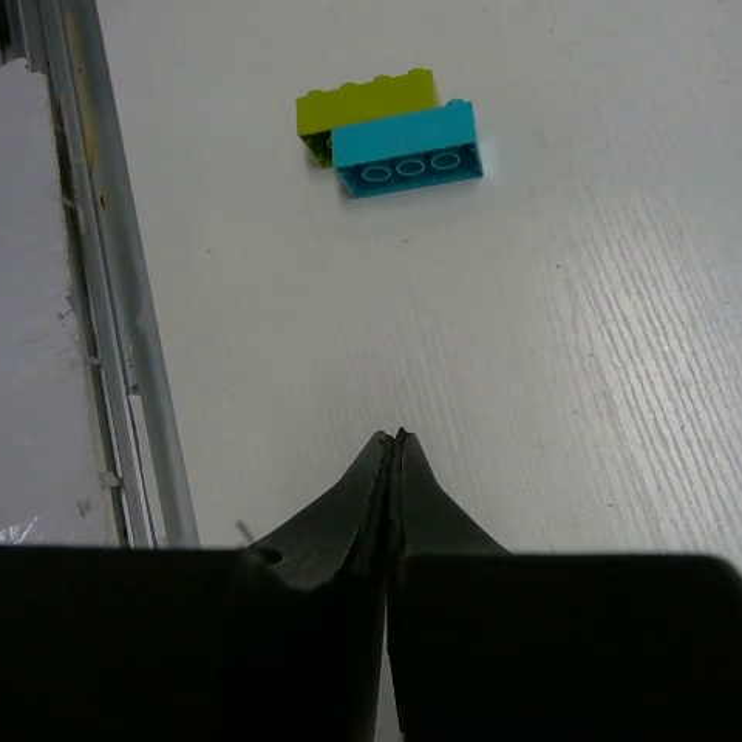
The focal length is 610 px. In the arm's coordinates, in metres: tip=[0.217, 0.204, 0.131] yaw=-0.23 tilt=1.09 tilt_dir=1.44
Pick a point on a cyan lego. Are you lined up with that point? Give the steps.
Cyan lego: at (408, 155)
Spot straight below the gripper: (456, 469)
Error right in the picture ≈ -0.017 m
Error up in the picture ≈ 0.136 m
Picture right, in the arm's axes = (cos(yaw), sin(yaw)) = (cos(-0.23), sin(-0.23)) = (0.974, -0.228)
Picture up, in the arm's axes = (-sin(yaw), cos(yaw)) = (0.228, 0.974)
Move = error right * picture right + error up * picture up = -0.017 * (0.974, -0.228) + 0.136 * (0.228, 0.974) = (0.014, 0.136) m
Goal = tip + move = (0.217, 0.204) + (0.014, 0.136) = (0.231, 0.340) m
Distance to move = sqrt(0.014^2 + 0.136^2) = 0.137 m
Lined up (within 0.02 m)? 0.137 >= 0.02, so no
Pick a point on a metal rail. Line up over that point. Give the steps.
Metal rail: at (113, 279)
Spot straight below the gripper: (456, 469)
Error right in the picture ≈ -0.182 m
Error up in the picture ≈ 0.099 m
Picture right, in the arm's axes = (cos(yaw), sin(yaw)) = (cos(-0.23), sin(-0.23)) = (0.974, -0.228)
Picture up, in the arm's axes = (-sin(yaw), cos(yaw)) = (0.228, 0.974)
Move = error right * picture right + error up * picture up = -0.182 * (0.974, -0.228) + 0.099 * (0.228, 0.974) = (-0.155, 0.138) m
Goal = tip + move = (0.217, 0.204) + (-0.155, 0.138) = (0.062, 0.342) m
Distance to move = sqrt((-0.155)^2 + 0.138^2) = 0.208 m
Lined up to begin with (within 0.02 m)? 0.208 >= 0.02, so no
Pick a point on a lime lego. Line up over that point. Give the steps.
Lime lego: at (367, 105)
Spot straight below the gripper: (456, 469)
Error right in the picture ≈ -0.036 m
Error up in the picture ≈ 0.158 m
Picture right, in the arm's axes = (cos(yaw), sin(yaw)) = (cos(-0.23), sin(-0.23)) = (0.974, -0.228)
Picture up, in the arm's axes = (-sin(yaw), cos(yaw)) = (0.228, 0.974)
Move = error right * picture right + error up * picture up = -0.036 * (0.974, -0.228) + 0.158 * (0.228, 0.974) = (0.001, 0.162) m
Goal = tip + move = (0.217, 0.204) + (0.001, 0.162) = (0.218, 0.366) m
Distance to move = sqrt(0.001^2 + 0.162^2) = 0.162 m
Lined up to begin with (within 0.02 m)? 0.162 >= 0.02, so no
